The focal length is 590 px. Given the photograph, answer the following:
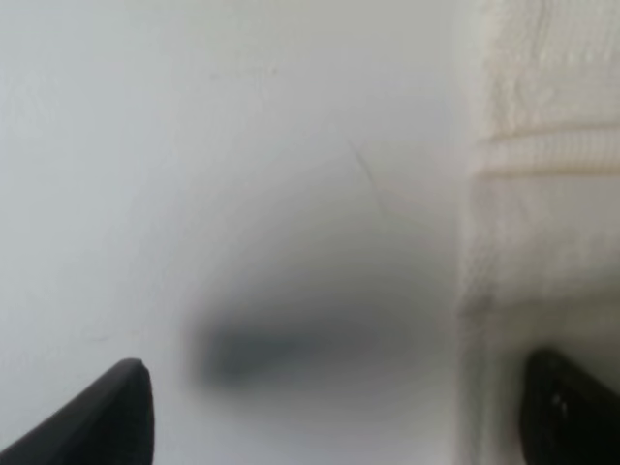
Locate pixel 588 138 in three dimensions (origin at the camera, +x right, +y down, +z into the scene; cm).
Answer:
(5.1, -1.7, 10.8)

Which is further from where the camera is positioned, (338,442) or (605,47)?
(338,442)

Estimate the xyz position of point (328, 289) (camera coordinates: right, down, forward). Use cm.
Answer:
(0.4, 1.3, 12.3)

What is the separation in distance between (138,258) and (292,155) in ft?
0.131

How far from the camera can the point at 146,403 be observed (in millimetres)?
105

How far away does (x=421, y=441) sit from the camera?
5.22 inches

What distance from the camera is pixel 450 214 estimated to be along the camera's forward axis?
0.115 m

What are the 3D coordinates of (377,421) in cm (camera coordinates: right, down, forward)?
(1.5, 4.3, 13.2)

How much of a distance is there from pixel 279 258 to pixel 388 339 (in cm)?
2.9

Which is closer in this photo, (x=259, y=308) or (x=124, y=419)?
(x=124, y=419)

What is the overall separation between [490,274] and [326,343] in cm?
3.7

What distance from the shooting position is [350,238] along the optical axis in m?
0.119

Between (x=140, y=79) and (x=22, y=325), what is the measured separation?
0.062 meters

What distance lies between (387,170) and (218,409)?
0.219 feet

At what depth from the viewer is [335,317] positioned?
0.125 metres

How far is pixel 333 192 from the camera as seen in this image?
0.116 m

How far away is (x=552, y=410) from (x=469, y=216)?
1.47 inches

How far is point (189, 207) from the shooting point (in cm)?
12.0

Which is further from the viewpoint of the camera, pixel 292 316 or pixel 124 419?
pixel 292 316

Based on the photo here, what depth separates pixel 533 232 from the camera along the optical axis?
0.111 meters

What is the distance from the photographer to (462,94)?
10.8 centimetres
